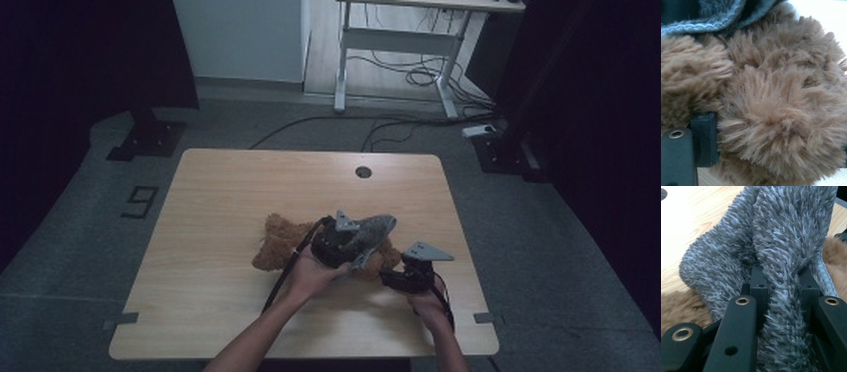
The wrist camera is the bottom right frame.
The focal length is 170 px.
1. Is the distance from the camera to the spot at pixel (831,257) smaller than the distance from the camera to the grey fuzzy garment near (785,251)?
no
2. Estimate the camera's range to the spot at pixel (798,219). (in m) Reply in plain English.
The depth of the spot at pixel (798,219) is 0.096 m.
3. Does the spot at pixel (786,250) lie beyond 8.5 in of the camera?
no
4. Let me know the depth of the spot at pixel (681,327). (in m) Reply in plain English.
Relative to the camera, the spot at pixel (681,327) sits at a depth of 0.068 m.
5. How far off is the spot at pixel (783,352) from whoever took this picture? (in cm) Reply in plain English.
From the viewpoint of this photo, the spot at pixel (783,352) is 8.2 cm away.
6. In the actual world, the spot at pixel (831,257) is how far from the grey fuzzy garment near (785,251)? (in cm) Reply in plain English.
A string stretched from the spot at pixel (831,257) to the grey fuzzy garment near (785,251) would measure 8.2 cm.
